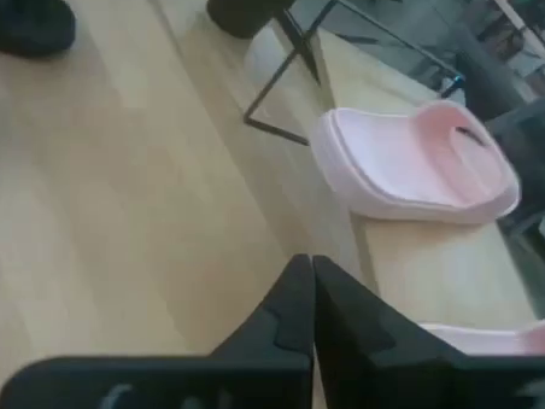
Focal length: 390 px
Relative to the camera, point (378, 314) sits at a depth of 2.7 in.
The scene depth at point (245, 86) is 20.0 in.
Measured from the camera, point (78, 210) is 12.5 in away.
